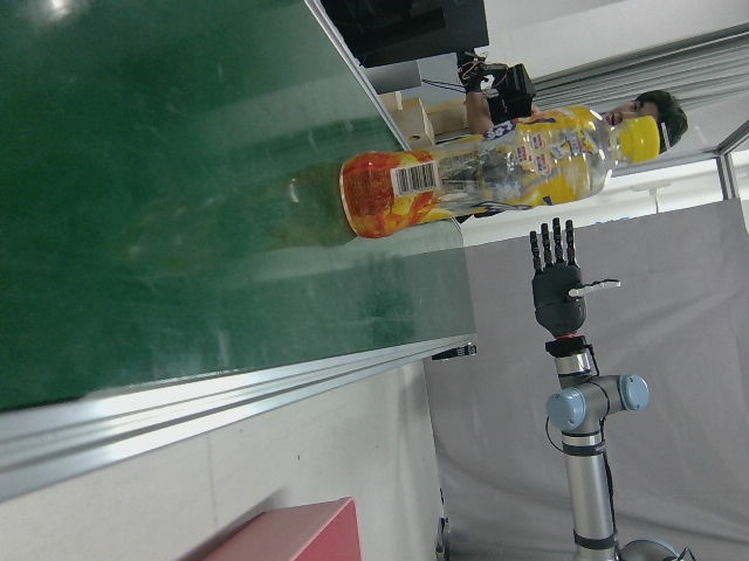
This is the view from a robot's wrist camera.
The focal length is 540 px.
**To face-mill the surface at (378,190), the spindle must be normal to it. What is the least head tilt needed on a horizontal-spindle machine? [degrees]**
20 deg

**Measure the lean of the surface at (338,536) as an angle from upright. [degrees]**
1 deg

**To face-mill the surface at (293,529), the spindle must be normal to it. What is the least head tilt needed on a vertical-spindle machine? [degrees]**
86 deg

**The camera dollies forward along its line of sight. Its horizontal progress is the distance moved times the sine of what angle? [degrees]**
76 deg

